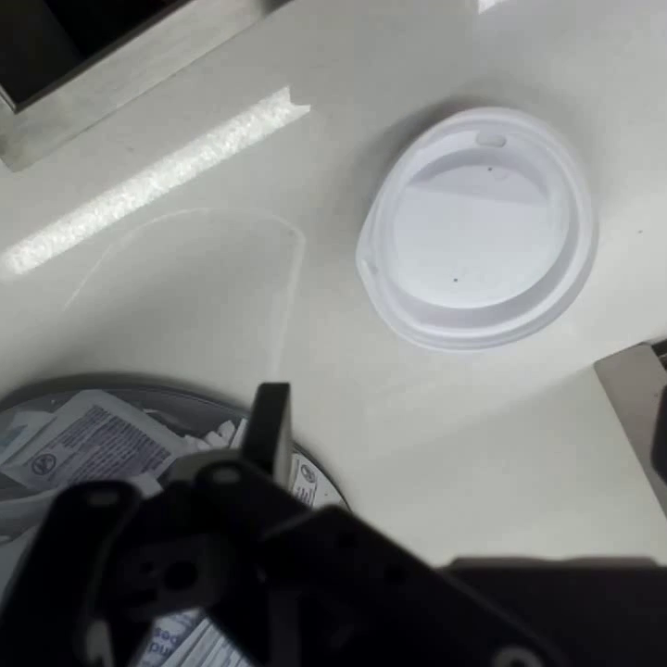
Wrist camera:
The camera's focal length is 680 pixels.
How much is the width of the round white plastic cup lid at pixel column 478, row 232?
9.3 centimeters.
